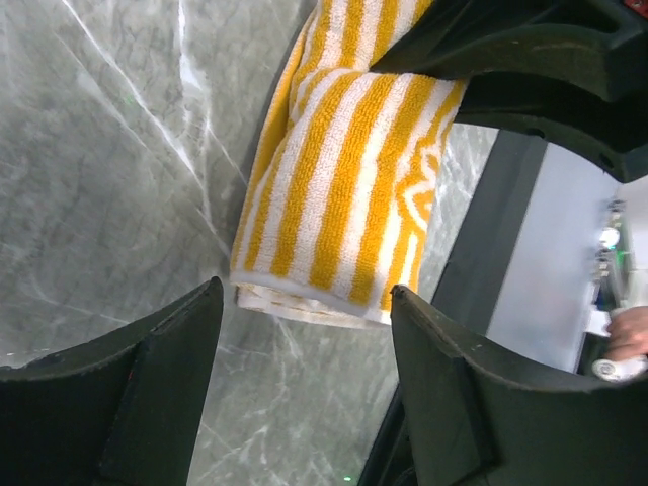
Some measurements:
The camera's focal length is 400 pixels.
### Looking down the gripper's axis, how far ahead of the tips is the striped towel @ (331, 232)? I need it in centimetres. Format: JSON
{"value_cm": 2.3}

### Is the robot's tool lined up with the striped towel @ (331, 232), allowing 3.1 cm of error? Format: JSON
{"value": true}

